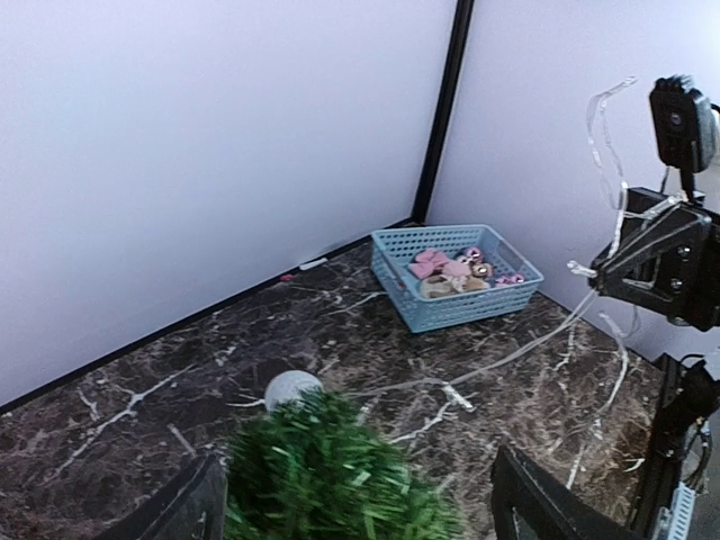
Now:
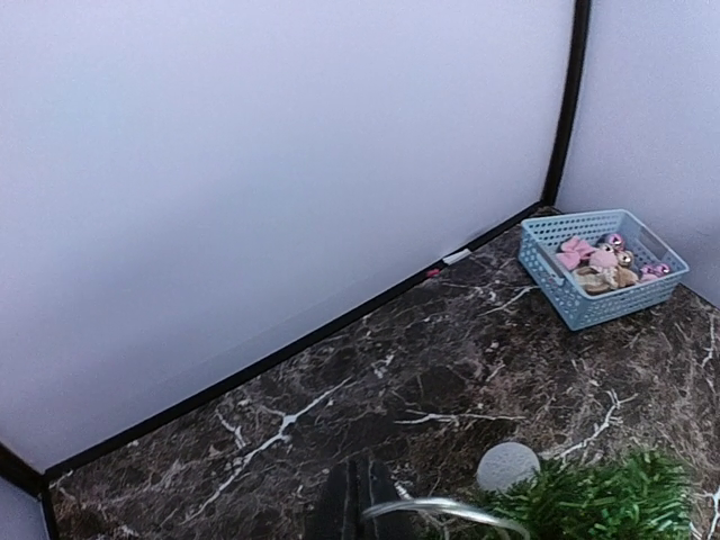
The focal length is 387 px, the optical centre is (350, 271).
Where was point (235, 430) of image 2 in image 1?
[92, 405]
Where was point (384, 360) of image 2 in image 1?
[226, 350]
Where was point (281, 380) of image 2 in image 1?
[135, 364]
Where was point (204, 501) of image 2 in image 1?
[60, 465]
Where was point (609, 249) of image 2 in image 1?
[465, 260]
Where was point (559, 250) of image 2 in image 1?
[414, 261]
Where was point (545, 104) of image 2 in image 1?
[412, 125]
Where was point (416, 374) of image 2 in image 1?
[253, 364]
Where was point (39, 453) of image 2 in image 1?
out of view
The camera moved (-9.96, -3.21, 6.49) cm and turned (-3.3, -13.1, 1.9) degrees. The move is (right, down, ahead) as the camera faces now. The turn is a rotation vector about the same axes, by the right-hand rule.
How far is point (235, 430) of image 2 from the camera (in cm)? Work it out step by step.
In image 1: (92, 405)
Lens distortion: too large to triangulate
Estimated depth: about 44.6 cm
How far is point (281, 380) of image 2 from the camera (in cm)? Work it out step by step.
In image 1: (135, 364)
Lens distortion: too large to triangulate
Estimated depth: about 50.4 cm
